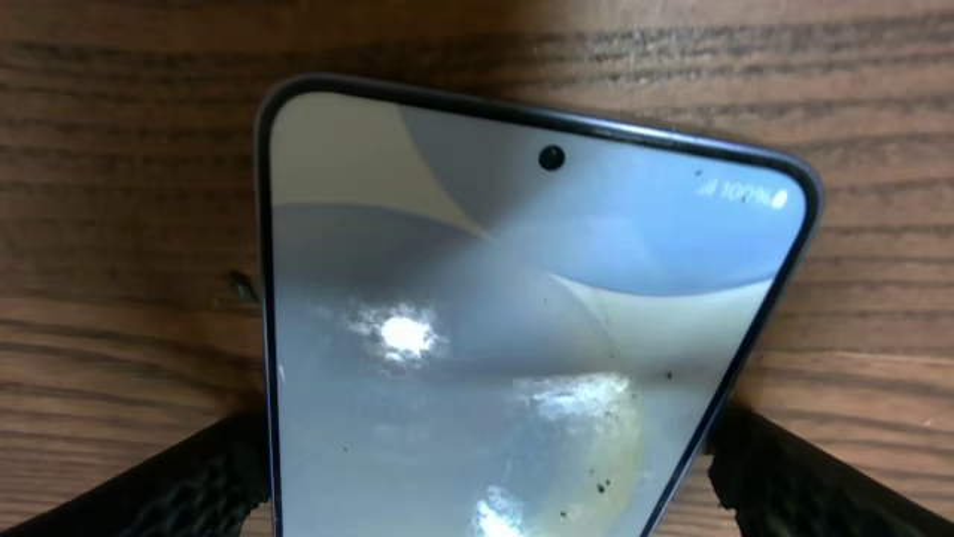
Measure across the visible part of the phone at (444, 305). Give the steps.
True span ≈ 8.4 cm
Edge pixels: (264, 305), (772, 305)
Span in the image = 772 − 264 = 508 px
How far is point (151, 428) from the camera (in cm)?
9.5
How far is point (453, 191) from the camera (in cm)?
6.8
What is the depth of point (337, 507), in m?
0.095
